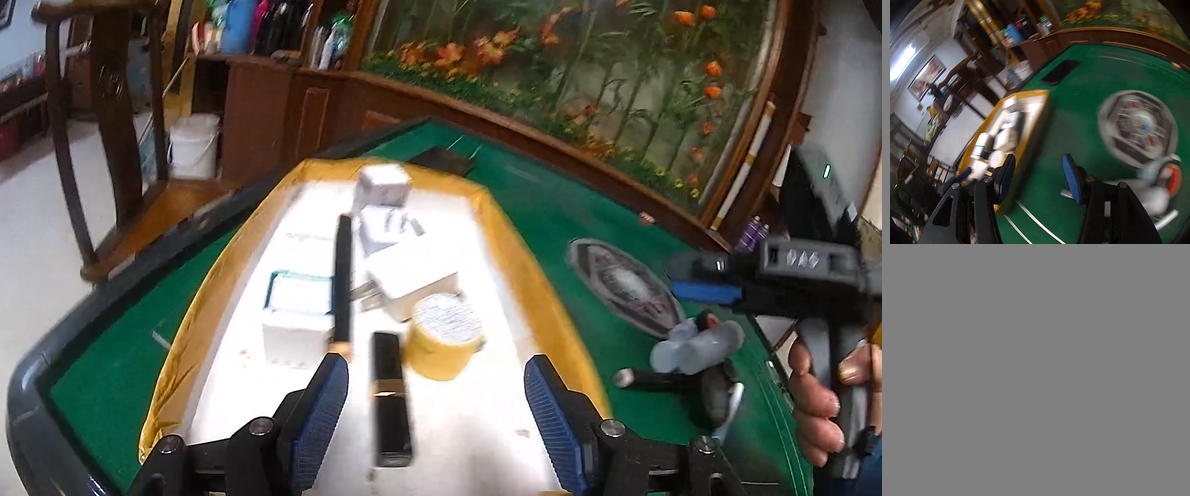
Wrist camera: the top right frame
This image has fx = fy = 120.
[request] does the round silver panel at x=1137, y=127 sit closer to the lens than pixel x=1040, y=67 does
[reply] Yes.
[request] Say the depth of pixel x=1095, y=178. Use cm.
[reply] About 7.3 cm from the camera.
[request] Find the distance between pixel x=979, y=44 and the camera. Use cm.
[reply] Roughly 247.1 cm from the viewpoint.
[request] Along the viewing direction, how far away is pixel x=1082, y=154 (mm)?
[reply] 193 mm from the camera.
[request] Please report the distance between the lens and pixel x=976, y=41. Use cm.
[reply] Its depth is about 236.7 cm.
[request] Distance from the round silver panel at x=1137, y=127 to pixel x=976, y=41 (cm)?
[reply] It's about 392.9 cm.
